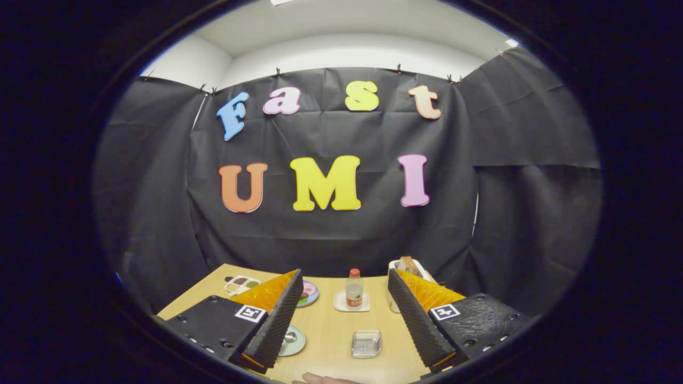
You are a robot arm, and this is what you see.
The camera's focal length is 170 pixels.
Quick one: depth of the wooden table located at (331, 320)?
439 millimeters
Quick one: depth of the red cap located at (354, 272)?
478 millimeters
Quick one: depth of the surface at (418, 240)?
866 millimeters
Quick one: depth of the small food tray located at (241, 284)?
584 millimeters
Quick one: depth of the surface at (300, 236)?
865 millimeters
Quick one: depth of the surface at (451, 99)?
822 millimeters
